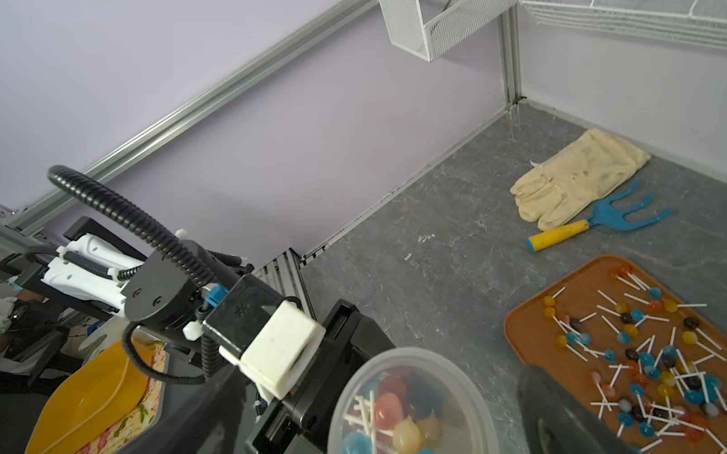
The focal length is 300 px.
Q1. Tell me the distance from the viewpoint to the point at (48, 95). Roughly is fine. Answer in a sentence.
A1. Its depth is about 0.47 metres.

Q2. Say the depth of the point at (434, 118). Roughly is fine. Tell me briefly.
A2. Close to 0.75 metres.

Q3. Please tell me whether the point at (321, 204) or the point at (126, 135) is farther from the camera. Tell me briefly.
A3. Farther: the point at (321, 204)

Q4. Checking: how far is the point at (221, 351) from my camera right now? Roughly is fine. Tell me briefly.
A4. Somewhere near 0.16 metres.

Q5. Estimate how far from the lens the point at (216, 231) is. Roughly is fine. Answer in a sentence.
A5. It's roughly 0.69 metres from the lens.

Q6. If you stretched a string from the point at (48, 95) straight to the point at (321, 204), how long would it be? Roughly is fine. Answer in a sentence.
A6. It's about 0.48 metres.

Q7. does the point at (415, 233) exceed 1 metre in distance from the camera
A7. No

